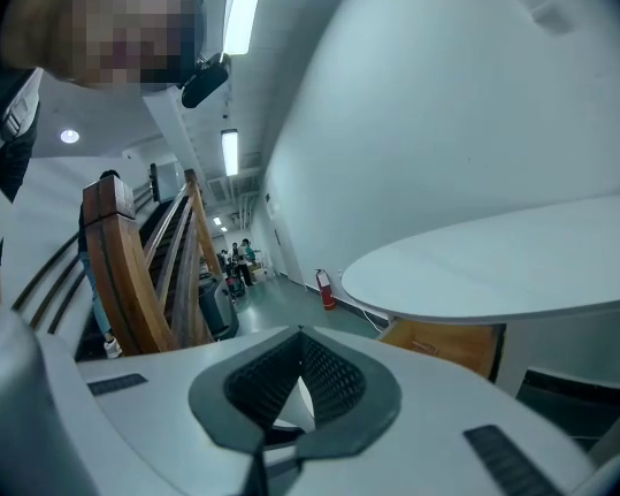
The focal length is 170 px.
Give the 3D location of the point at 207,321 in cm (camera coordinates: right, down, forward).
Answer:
(-102.1, 74.2, 152.0)

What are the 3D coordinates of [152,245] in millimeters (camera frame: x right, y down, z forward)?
(-791, -8, 695)

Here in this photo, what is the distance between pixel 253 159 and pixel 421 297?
331.5 centimetres

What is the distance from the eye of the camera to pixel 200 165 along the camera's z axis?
240.7 centimetres

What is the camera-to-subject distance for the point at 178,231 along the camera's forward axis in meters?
1.140

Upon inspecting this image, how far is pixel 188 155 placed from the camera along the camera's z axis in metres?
1.835

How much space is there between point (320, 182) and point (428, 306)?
1.423 m

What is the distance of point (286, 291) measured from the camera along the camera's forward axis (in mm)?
2970

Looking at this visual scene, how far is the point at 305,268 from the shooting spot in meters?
2.517

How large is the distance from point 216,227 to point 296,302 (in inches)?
131.75

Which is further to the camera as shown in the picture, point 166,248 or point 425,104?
point 166,248

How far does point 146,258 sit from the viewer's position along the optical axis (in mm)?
617

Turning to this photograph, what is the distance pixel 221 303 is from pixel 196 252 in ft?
2.178

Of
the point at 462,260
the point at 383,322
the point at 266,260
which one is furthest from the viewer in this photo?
the point at 266,260

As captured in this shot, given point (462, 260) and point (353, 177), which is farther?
point (353, 177)

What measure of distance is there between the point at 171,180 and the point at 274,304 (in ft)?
18.570

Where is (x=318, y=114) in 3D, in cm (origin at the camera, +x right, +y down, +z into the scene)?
(6.4, -101.9, 113.0)

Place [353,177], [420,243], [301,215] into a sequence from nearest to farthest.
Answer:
[420,243] → [353,177] → [301,215]

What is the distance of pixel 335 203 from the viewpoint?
1.360 metres

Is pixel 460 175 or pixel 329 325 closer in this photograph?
pixel 460 175

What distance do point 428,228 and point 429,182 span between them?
215mm

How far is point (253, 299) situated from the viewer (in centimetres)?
298.9

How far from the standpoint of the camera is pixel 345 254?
4.845 feet
